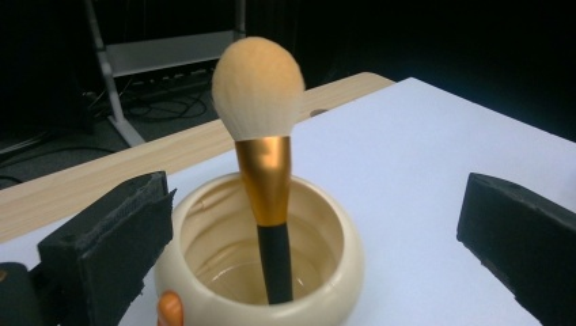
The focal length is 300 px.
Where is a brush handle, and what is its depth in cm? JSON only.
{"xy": [272, 234], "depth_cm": 15.5}
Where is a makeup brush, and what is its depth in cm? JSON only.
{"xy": [257, 79], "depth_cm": 13.7}
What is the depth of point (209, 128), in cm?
42.0
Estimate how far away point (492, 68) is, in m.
0.833
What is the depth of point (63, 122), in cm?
131.8
